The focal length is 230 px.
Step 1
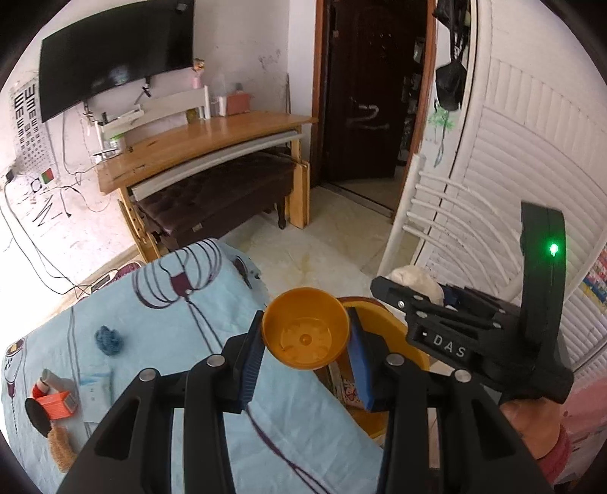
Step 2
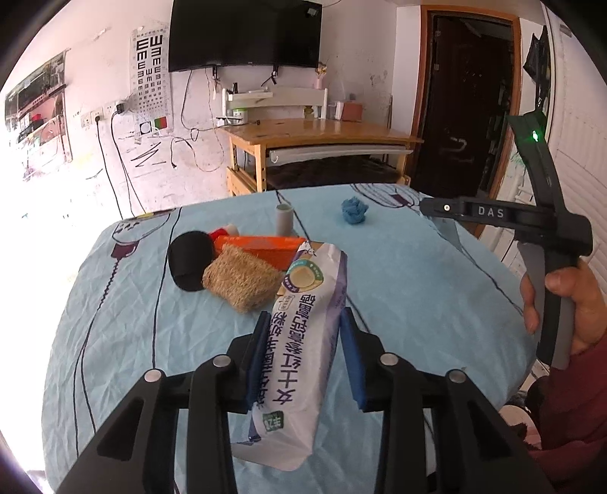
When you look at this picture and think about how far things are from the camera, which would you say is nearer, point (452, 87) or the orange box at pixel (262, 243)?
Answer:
orange box at pixel (262, 243)
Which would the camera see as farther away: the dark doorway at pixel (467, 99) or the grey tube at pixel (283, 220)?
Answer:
dark doorway
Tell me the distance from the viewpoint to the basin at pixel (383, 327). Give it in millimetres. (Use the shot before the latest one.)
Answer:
390
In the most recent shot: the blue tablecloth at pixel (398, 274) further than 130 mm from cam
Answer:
Yes.
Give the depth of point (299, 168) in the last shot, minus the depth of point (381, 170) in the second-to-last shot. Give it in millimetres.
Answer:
-902
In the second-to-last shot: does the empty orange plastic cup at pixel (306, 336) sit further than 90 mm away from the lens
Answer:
Yes.
